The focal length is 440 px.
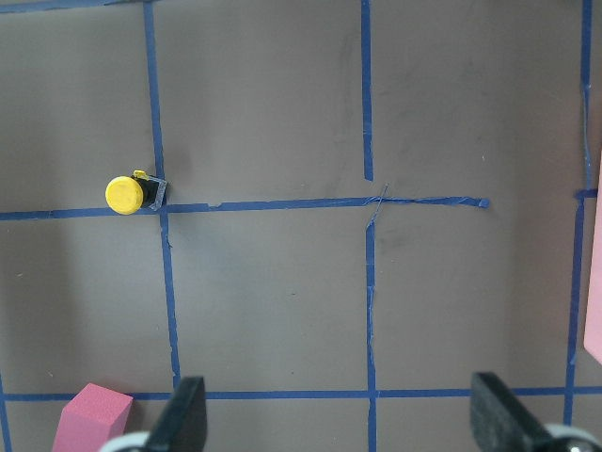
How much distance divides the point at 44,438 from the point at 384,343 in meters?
0.461

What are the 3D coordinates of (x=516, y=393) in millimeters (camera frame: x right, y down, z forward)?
(260, 201, 528)

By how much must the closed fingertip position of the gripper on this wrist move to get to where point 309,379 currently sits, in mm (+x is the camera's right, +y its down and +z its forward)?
(-3, 129, 378)

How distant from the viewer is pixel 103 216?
0.523 m

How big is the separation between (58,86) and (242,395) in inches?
16.88

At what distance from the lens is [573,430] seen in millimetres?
529

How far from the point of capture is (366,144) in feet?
1.624

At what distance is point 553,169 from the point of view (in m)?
0.488

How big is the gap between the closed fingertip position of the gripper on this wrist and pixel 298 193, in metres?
0.360

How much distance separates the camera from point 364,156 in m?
0.497

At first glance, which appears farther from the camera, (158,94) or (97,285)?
(97,285)

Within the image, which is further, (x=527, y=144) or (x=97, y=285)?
(x=97, y=285)

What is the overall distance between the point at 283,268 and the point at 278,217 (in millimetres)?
61

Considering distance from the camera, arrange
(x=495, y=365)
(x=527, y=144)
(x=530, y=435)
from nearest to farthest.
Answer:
(x=530, y=435) → (x=527, y=144) → (x=495, y=365)

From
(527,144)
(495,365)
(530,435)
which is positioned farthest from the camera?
(495,365)

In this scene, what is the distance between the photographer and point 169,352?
544 millimetres

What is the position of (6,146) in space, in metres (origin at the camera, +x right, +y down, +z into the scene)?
(-0.352, -0.097, 0.518)

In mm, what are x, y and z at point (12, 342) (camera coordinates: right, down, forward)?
(-369, 146, 554)

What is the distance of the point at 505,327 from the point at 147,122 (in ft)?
1.585

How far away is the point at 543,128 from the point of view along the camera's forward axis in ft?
1.582

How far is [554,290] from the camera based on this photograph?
0.507 meters

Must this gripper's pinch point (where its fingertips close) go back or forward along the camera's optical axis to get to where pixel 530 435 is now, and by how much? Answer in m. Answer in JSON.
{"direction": "back", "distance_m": 0.051}

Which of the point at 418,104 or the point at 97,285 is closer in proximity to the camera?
the point at 418,104

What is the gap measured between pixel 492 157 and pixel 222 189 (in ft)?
1.015

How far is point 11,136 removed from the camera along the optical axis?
51.5 centimetres

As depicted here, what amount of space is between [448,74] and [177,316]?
0.423 m

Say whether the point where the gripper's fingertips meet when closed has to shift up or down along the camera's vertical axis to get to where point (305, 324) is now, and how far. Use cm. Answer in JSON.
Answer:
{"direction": "down", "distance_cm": 5.9}
